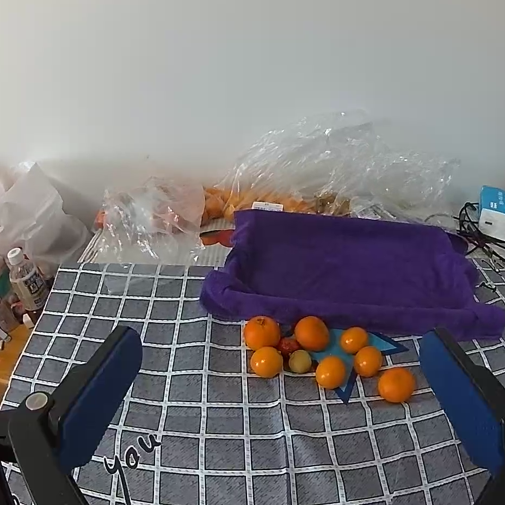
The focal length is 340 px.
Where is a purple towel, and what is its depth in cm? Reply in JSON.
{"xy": [375, 274], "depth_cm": 48.1}
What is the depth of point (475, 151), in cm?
65.3
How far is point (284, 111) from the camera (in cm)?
60.2
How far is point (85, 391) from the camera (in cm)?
6.8
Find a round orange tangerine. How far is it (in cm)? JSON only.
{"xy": [312, 333], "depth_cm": 35.9}
